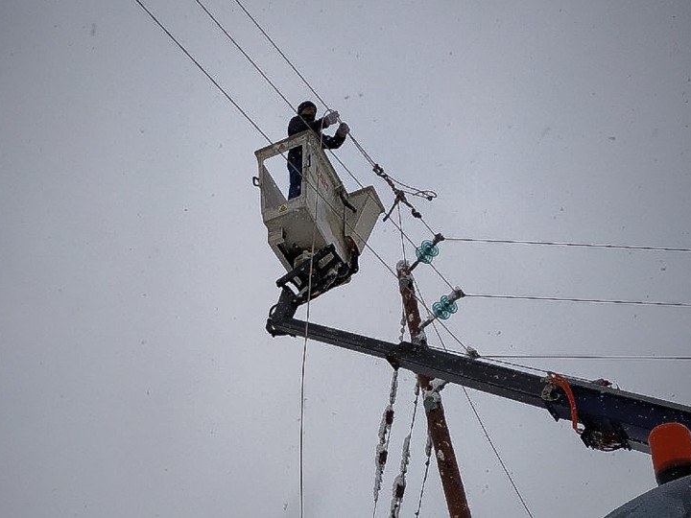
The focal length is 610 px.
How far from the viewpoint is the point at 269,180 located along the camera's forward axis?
6.94 metres

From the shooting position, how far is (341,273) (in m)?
6.82

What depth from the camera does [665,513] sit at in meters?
1.81

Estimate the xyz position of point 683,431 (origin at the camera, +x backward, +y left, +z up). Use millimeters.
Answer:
(-2279, -1225, -624)

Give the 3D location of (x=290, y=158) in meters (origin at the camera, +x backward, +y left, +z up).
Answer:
(-7.03, 0.64, 1.16)

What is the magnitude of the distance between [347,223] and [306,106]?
156cm

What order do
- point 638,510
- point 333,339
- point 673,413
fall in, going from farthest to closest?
1. point 333,339
2. point 673,413
3. point 638,510

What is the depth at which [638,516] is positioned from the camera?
6.10ft

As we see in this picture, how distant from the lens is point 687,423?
13.4 feet

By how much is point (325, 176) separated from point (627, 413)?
398 centimetres

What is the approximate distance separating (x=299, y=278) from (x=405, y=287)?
119 inches

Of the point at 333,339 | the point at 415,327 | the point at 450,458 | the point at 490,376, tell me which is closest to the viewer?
the point at 490,376

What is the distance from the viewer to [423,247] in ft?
29.3

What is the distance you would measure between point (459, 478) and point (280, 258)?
3.12 metres

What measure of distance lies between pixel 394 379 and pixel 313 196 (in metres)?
3.09

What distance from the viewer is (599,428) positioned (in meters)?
4.58

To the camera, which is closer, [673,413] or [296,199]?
[673,413]

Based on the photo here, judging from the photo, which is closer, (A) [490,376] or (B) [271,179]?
(A) [490,376]

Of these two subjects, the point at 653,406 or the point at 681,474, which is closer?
the point at 681,474

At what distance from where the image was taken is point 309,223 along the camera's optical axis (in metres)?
6.44

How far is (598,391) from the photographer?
454cm

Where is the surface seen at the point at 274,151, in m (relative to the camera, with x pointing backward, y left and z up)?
(-7.11, 0.83, 1.26)

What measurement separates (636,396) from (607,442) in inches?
16.8
